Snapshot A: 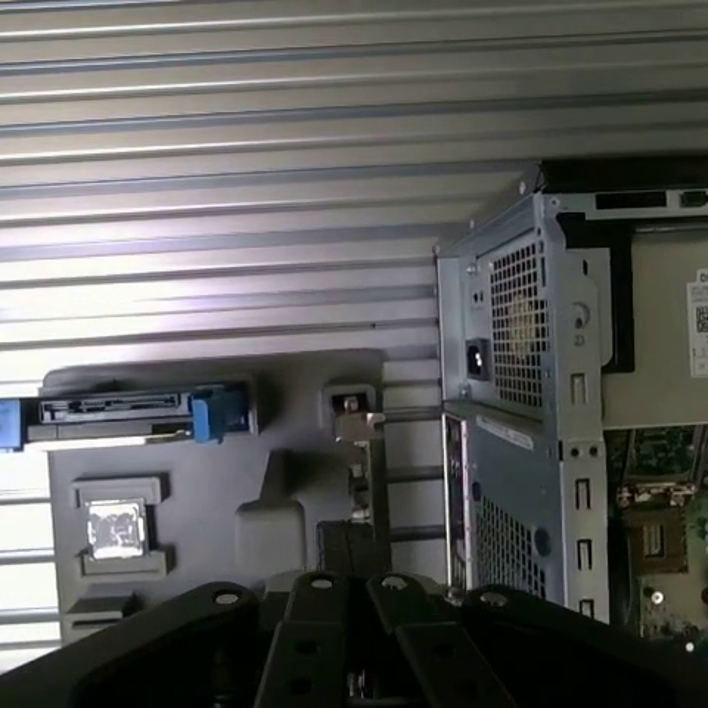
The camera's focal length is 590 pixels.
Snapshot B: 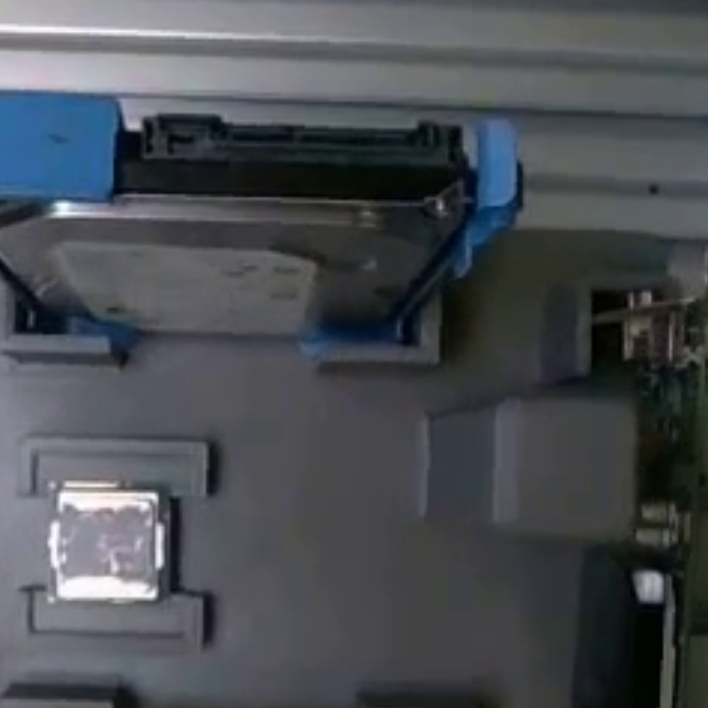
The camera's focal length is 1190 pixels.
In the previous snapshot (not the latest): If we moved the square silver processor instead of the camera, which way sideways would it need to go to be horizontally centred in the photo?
Right.
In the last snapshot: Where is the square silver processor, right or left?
Left.
